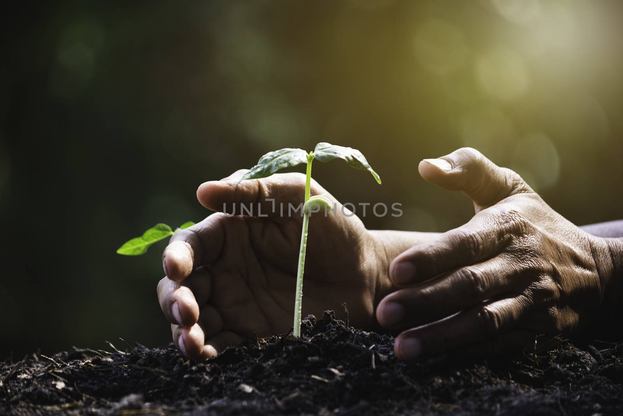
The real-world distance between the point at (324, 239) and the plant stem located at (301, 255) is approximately 12.5 cm.
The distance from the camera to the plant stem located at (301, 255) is 38.3 cm.
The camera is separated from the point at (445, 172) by 44.2 cm.
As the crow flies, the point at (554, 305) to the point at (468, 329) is 9.8 cm.
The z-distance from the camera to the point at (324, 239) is 50.7 cm.
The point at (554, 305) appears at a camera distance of 41.6 cm.
